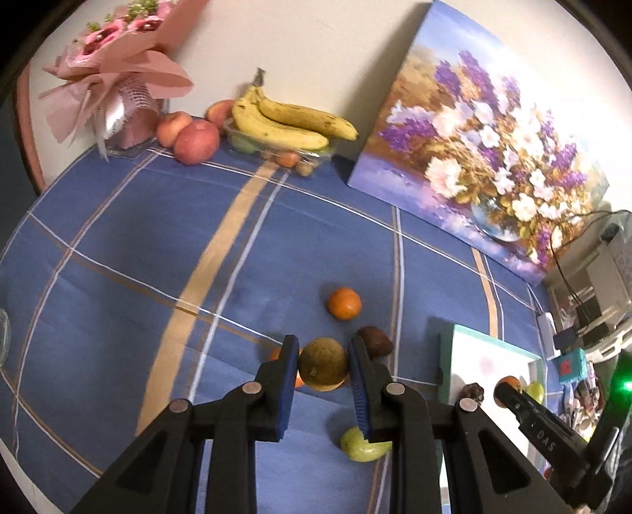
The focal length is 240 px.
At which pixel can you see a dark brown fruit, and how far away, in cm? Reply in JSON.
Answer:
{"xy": [375, 341], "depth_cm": 23.6}

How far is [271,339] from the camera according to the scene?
230mm

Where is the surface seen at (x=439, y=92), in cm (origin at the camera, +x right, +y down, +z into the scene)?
(18.4, -28.5, 25.7)

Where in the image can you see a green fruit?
[365, 445]

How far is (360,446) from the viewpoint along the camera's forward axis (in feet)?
0.56

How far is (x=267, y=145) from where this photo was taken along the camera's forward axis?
0.33m

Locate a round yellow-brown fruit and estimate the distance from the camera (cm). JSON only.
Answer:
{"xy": [323, 370], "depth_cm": 10.5}

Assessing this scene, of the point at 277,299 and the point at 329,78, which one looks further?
the point at 329,78

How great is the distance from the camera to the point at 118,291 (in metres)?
0.20

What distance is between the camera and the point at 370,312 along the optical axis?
0.918ft

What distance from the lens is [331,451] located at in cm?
18.8

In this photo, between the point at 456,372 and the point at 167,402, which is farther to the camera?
the point at 456,372

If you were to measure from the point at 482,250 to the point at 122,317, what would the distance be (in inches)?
24.35

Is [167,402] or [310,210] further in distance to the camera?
[310,210]

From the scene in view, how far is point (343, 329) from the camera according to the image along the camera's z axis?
25.9 centimetres

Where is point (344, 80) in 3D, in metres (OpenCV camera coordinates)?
(0.043, -0.344, 0.318)

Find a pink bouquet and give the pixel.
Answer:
[119,79]

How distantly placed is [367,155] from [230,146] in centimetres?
23.0

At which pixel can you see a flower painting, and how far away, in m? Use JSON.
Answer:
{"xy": [486, 158], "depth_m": 0.312}

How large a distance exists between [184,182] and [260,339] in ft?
0.83

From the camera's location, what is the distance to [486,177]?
0.34 metres

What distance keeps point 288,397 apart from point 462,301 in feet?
1.15
